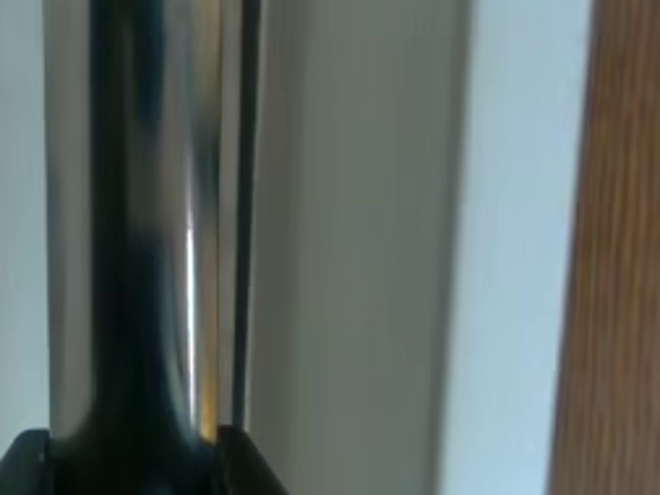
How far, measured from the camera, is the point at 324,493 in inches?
6.22

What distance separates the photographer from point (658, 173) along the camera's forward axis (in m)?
0.18

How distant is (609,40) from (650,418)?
0.08 m

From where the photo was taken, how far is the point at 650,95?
180mm

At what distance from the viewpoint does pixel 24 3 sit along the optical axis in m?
0.14

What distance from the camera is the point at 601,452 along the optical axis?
196 millimetres

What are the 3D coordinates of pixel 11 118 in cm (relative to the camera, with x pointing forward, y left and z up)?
(13.9, 5.5, 2.2)

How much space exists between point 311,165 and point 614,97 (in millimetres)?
65

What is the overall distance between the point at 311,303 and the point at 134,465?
0.236ft

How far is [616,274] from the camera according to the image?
18.6cm

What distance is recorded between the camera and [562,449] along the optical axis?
194 mm

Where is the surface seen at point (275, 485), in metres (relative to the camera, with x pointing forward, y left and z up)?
(0.080, 0.005, -0.022)

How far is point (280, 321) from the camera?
15.6 cm

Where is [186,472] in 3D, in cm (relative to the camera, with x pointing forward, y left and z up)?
(8.6, 1.5, -2.3)

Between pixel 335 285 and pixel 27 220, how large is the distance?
0.181 ft

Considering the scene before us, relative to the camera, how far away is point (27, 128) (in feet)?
0.46
